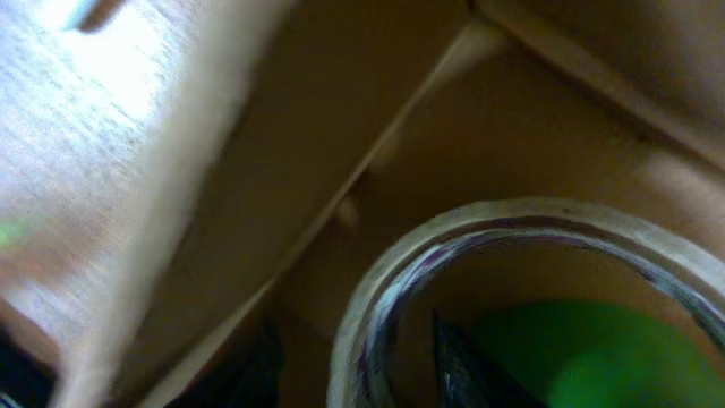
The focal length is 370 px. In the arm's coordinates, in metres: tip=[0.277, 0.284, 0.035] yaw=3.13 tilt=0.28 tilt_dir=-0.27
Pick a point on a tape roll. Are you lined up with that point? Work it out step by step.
Tape roll: pixel (453, 228)
Spot straight below the gripper: (392, 256)
Error right in the picture ~ 0.020 m
Error up in the picture ~ 0.014 m
Picture right, in the arm's axes = (cos(yaw), sin(yaw)) = (cos(3.13), sin(3.13)) = (-1.000, 0.012)
Picture up, in the arm's axes = (-sin(yaw), cos(yaw)) = (-0.012, -1.000)
Move = error right * picture right + error up * picture up = 0.020 * (-1.000, 0.012) + 0.014 * (-0.012, -1.000) = (-0.020, -0.014) m
Goal = tip + move = (0.277, 0.284) + (-0.020, -0.014) = (0.257, 0.270) m
Distance to move = sqrt((-0.020)**2 + (-0.014)**2) = 0.024 m
Lined up (within 0.02 m)? 0.024 >= 0.02, so no
